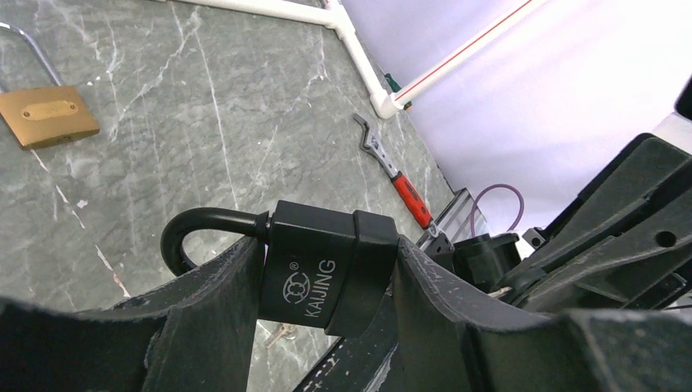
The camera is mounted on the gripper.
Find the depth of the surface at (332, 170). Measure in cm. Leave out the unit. 52.0
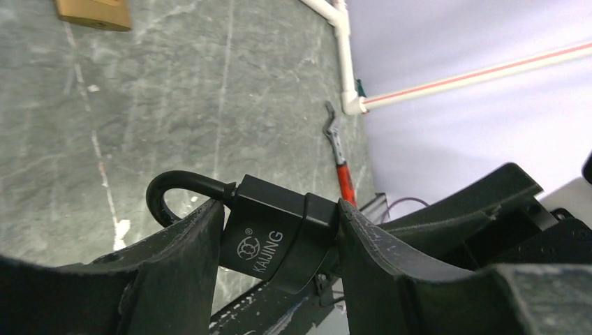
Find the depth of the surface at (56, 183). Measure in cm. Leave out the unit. 23.5
